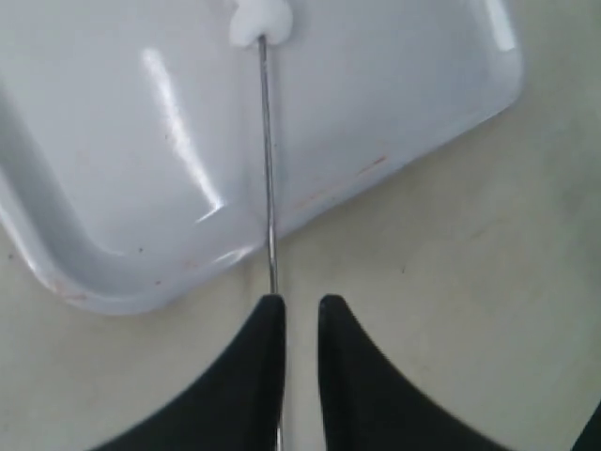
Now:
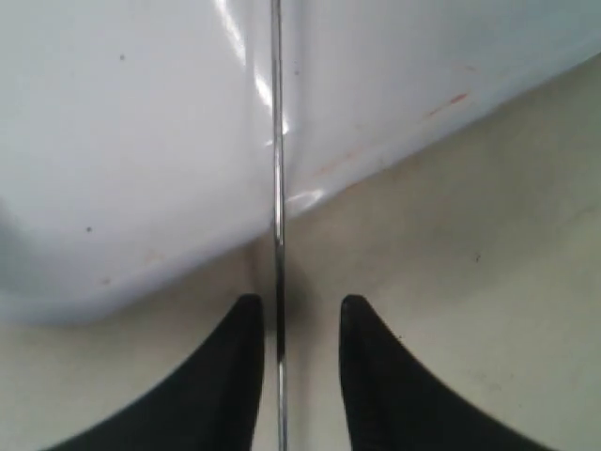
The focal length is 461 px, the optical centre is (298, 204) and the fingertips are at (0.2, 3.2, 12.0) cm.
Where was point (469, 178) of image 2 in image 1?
[393, 212]
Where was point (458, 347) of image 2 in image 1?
[394, 336]
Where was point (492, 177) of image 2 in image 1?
[409, 211]
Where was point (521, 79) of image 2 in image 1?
[420, 147]
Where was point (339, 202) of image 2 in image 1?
[309, 228]
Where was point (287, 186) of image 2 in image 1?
[276, 217]
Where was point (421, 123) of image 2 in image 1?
[358, 175]
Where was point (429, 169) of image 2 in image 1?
[367, 206]
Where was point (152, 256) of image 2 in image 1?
[188, 266]
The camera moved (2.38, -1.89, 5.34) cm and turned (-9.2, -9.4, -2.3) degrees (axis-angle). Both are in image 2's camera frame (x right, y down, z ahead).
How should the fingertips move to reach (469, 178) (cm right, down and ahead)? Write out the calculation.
Same point in image 1: (393, 212)
Lens distortion: small
With the camera's turn undone = (393, 212) rotated by (9.2, 9.4, 2.3) degrees = (478, 142)
Disparity in y = 142 - 178 = -36 px
Pixels from centre = 142 - 204 = -62 px
Depth = (focal length * move down - pixels from centre * move ahead) / disparity = (461 * (-1.89) - (-62) * 5.34) / (-36) = (-871.29 - (-331.08)) / (-36) = -540.21 / (-36) = 15.0 cm
Right of the camera = (x - centre x) * depth / focal length = (469 - 298) * 15.0 / 461 = 5.6 cm
Down from the camera = (y - centre y) * depth / focal length = (178 - 204) * 15.0 / 461 = -0.8 cm
From the fingertips = (right, down, depth) - fingertips = (5.6, -0.8, 15.0) - (0.2, 3.2, 12.0) = (5.4, -4.0, 3.0) cm
Between the fingers? no
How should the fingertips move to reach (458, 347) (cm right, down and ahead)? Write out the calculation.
Same point in image 1: (394, 336)
Lens distortion: small
With the camera's turn undone = (394, 336) rotated by (9.2, 9.4, 2.3) degrees = (468, 268)
Disparity in y = 268 - 347 = -79 px
Pixels from centre = 268 - 204 = 64 px
Depth = (focal length * move down - pixels from centre * move ahead) / disparity = (461 * (-1.89) - 64 * 5.34) / (-79) = (-871.29 - 341.76) / (-79) = -1213.05 / (-79) = 15.4 cm
Right of the camera = (x - centre x) * depth / focal length = (458 - 298) * 15.4 / 461 = 5.3 cm
Down from the camera = (y - centre y) * depth / focal length = (347 - 204) * 15.4 / 461 = 4.8 cm
From the fingertips = (right, down, depth) - fingertips = (5.3, 4.8, 15.4) - (0.2, 3.2, 12.0) = (5.1, 1.6, 3.4) cm
Between the fingers? no
